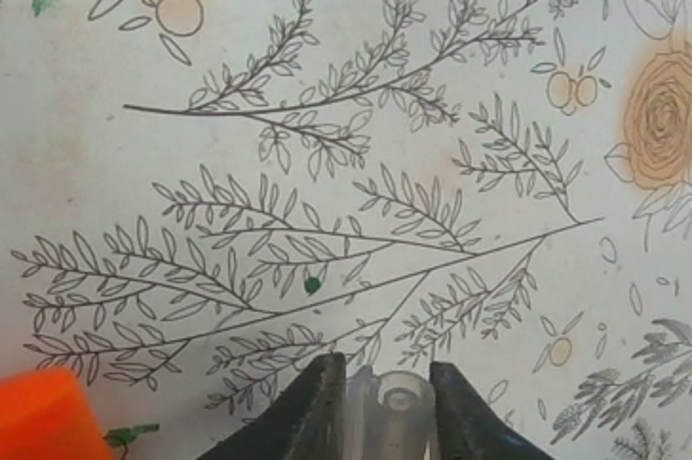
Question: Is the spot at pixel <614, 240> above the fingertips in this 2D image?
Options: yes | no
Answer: yes

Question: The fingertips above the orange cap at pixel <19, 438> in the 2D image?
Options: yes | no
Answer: yes

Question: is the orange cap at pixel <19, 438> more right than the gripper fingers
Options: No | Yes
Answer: No

